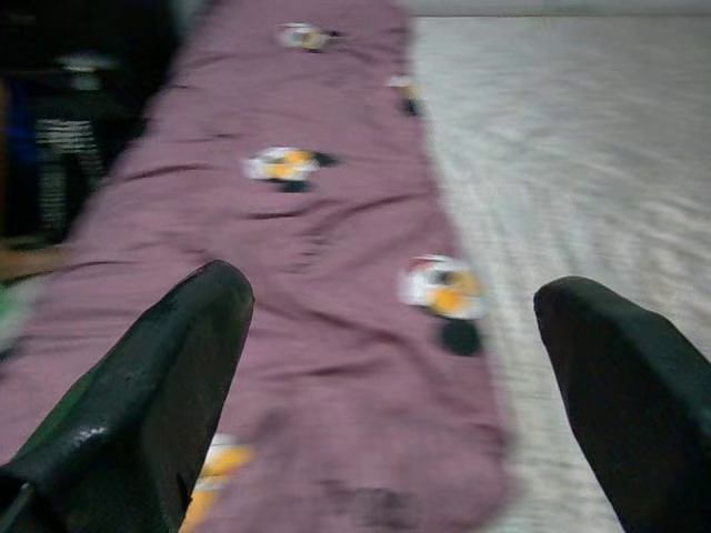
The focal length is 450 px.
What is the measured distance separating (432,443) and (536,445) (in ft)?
0.343

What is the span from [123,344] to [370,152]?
0.670m

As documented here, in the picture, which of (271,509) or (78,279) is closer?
(271,509)

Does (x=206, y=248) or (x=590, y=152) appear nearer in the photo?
(x=206, y=248)

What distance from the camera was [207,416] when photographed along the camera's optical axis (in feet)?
0.260

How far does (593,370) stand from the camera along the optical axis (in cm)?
8.0

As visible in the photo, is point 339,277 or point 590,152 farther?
point 590,152

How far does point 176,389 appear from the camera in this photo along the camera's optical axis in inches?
2.60

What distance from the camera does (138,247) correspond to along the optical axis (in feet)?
1.835

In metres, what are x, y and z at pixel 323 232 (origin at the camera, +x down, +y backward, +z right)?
(-0.038, -0.566, -0.041)

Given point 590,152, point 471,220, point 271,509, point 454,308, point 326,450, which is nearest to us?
point 271,509

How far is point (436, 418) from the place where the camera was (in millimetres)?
380

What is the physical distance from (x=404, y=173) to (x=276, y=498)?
0.478m

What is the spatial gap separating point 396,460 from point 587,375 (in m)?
0.287

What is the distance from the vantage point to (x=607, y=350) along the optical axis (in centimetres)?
7.6

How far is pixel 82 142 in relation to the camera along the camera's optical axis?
1.020 meters

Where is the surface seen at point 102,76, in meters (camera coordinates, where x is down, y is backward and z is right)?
(-0.424, -1.016, -0.575)

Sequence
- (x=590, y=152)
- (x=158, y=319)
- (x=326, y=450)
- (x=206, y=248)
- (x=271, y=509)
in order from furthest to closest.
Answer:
(x=590, y=152)
(x=206, y=248)
(x=326, y=450)
(x=271, y=509)
(x=158, y=319)

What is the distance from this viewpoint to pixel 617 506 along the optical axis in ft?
0.244

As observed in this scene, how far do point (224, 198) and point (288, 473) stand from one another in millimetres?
405

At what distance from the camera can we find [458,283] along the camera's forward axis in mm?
510

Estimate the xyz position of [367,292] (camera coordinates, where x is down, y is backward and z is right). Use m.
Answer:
(0.032, -0.490, 0.011)

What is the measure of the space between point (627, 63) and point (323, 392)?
3.367 ft
